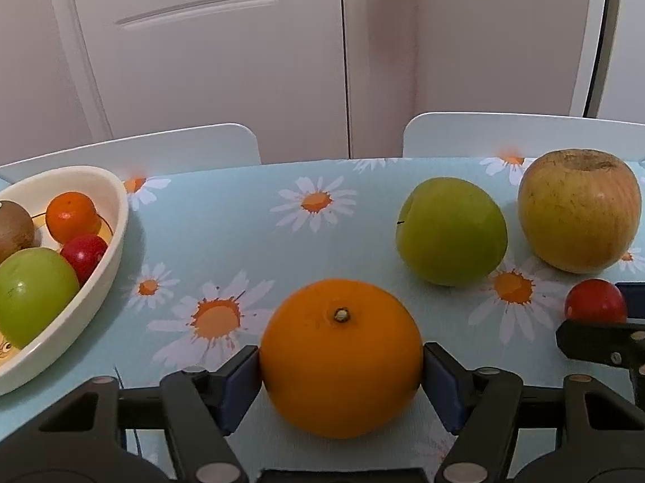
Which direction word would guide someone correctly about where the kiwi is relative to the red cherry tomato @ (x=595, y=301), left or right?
left
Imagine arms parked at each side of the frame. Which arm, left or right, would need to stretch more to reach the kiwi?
right
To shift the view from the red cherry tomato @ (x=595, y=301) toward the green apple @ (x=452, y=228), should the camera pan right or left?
left
